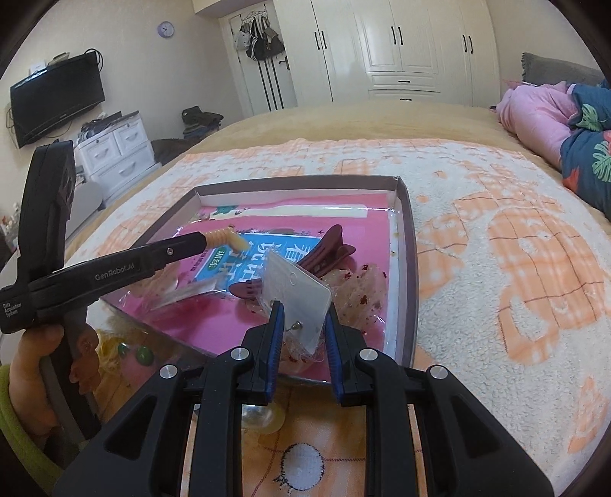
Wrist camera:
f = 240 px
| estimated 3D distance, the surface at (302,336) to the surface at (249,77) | 352.7 cm |
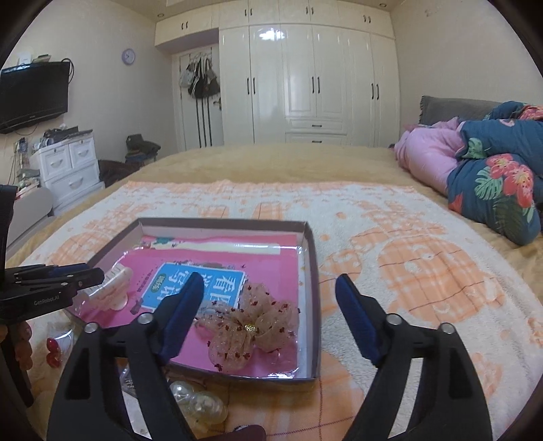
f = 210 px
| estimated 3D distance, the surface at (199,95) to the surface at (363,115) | 235.7 cm |
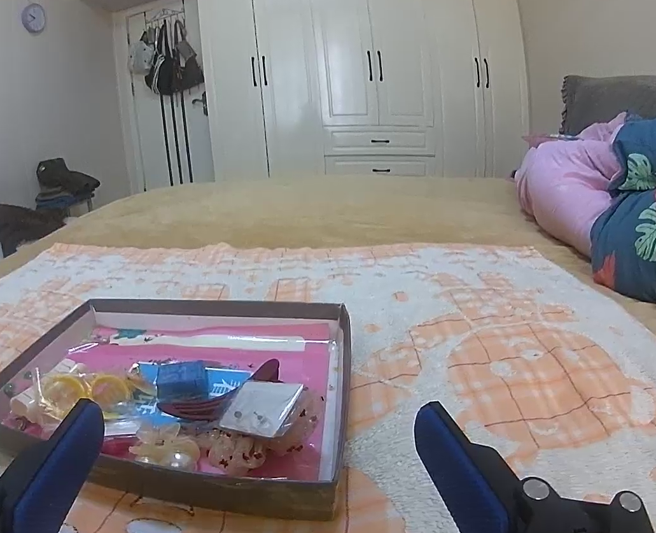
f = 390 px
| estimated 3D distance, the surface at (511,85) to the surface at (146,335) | 297.1 cm |
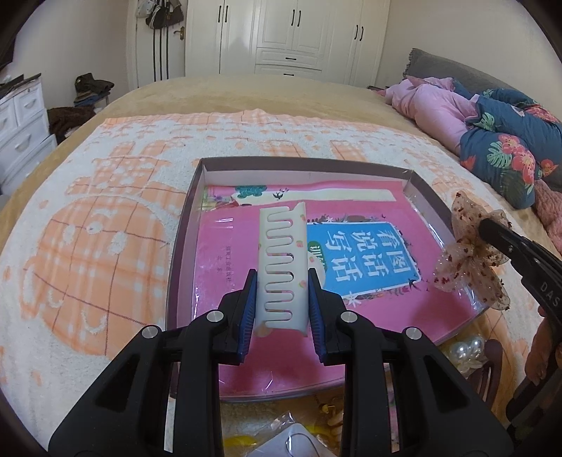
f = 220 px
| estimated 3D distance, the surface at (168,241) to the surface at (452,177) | 55.7 cm |
